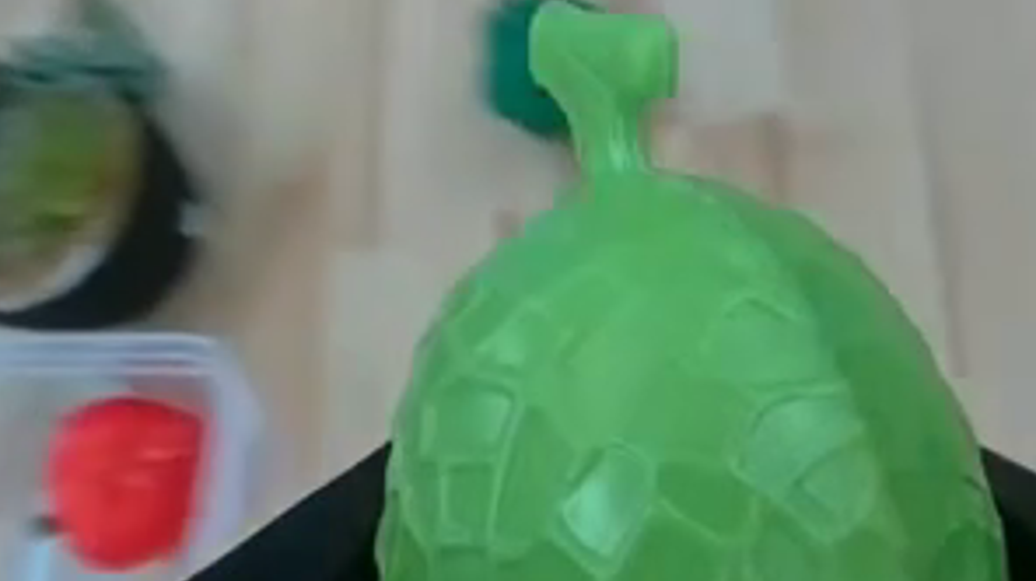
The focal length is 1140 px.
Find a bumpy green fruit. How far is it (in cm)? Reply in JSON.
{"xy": [684, 568], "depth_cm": 6.9}
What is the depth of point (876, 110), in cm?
37.5
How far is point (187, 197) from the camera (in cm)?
43.3
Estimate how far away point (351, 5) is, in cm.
47.2
